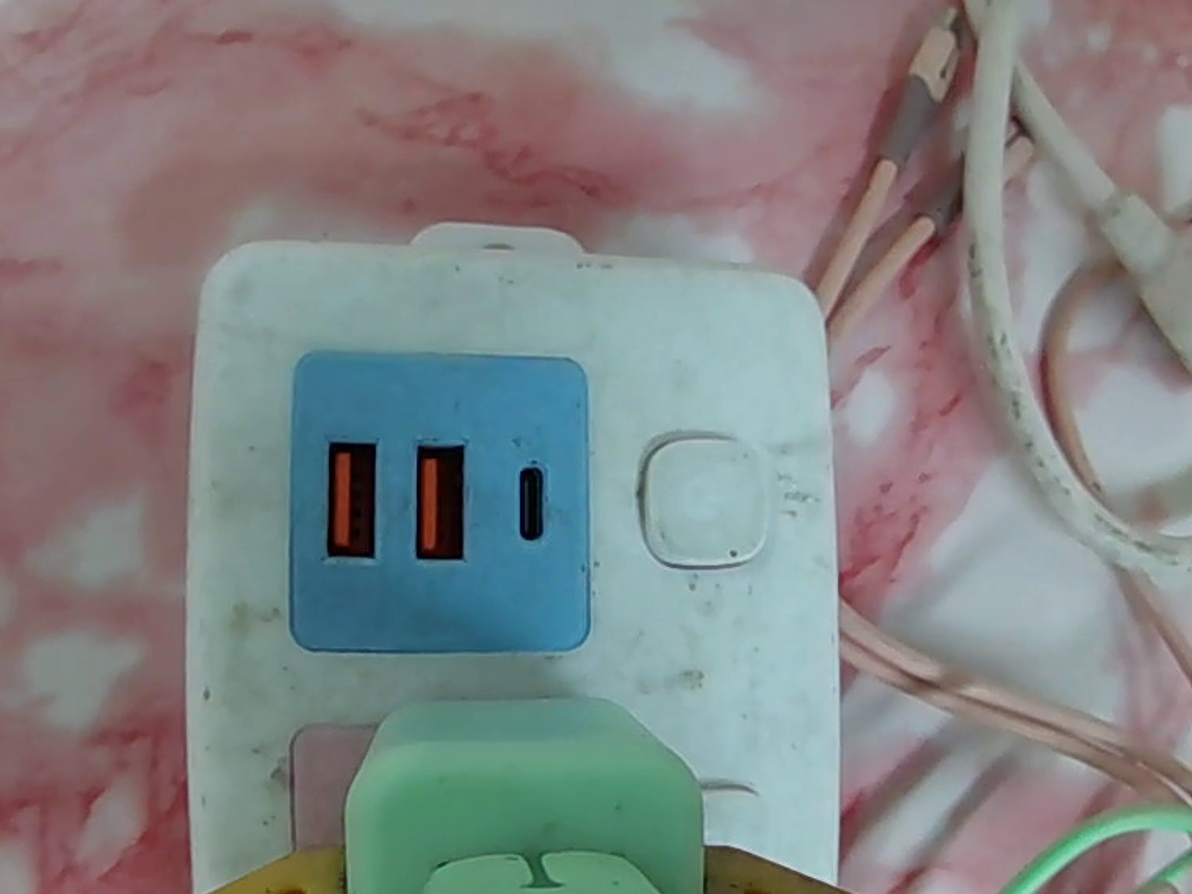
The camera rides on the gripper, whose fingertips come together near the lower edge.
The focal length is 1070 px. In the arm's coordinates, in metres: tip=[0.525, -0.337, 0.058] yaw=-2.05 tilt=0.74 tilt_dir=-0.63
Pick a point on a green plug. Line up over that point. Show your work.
Green plug: at (522, 805)
Spot straight below the gripper: (465, 864)
Error right in the image ≈ 0.001 m
Error up in the image ≈ 0.009 m
Image right, in the arm's axes = (cos(yaw), sin(yaw)) = (cos(-2.05), sin(-2.05)) = (-0.461, -0.887)
Image up, in the arm's axes = (-sin(yaw), cos(yaw)) = (0.887, -0.461)
Move = error right × image right + error up × image up = 0.001 × (-0.461, -0.887) + 0.009 × (0.887, -0.461) = (0.008, -0.005) m
New position = tip + move = (0.525, -0.337) + (0.008, -0.005) = (0.533, -0.342) m
Length of the move = √(0.008² + (-0.005)²) = 0.009 m
Lined up to begin with (within 0.02 m)? 0.009 < 0.02, so yes
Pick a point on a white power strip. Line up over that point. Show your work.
White power strip: at (716, 353)
Spot straight below the gripper: (465, 864)
Error right in the image ≈ 0.033 m
Error up in the image ≈ 0.056 m
Image right, in the arm's axes = (cos(yaw), sin(yaw)) = (cos(-2.05), sin(-2.05)) = (-0.461, -0.887)
Image up, in the arm's axes = (-sin(yaw), cos(yaw)) = (0.887, -0.461)
Move = error right × image right + error up × image up = 0.033 × (-0.461, -0.887) + 0.056 × (0.887, -0.461) = (0.034, -0.055) m
New position = tip + move = (0.525, -0.337) + (0.034, -0.055) = (0.559, -0.392) m
Length of the move = √(0.034² + (-0.055)²) = 0.065 m
Lined up to begin with (within 0.02 m)? 0.065 ≥ 0.02, so no
